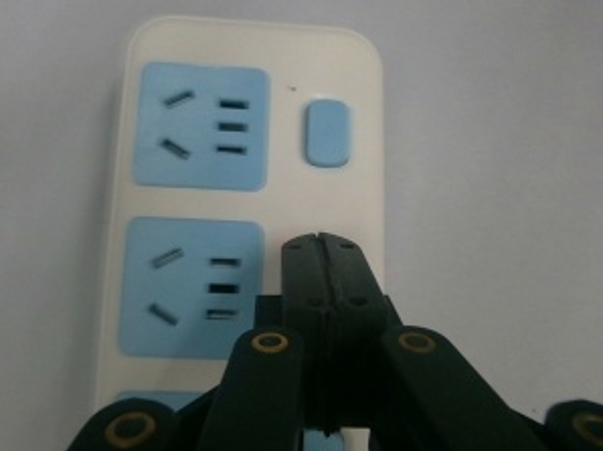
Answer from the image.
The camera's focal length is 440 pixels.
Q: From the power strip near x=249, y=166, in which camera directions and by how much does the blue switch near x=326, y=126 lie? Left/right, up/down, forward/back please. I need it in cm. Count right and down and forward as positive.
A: (2.1, -1.1, 0.2)
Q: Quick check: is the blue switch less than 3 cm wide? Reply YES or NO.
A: YES
